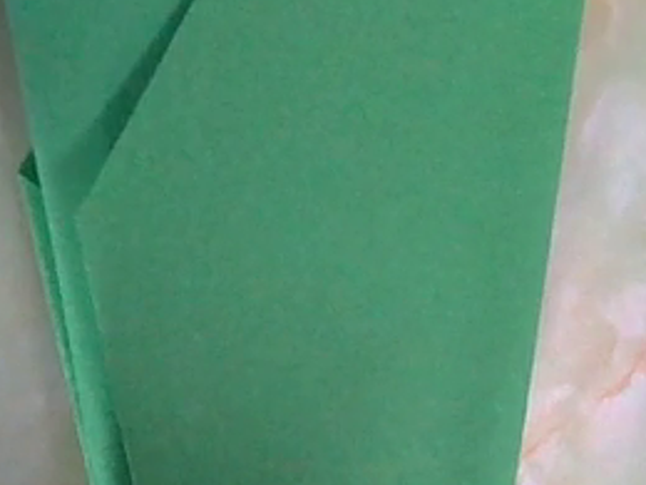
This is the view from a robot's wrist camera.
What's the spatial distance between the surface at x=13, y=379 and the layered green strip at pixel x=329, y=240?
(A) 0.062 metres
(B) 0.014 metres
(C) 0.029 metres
C
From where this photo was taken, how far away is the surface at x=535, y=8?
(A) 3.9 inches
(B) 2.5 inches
A
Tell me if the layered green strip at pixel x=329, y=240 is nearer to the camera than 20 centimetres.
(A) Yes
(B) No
A
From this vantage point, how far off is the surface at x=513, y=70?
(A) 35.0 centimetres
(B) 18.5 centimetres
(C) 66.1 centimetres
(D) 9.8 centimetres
D
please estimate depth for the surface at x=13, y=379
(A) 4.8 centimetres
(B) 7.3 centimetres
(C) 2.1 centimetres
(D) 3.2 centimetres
B
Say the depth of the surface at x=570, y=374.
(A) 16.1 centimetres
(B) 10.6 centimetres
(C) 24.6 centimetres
B
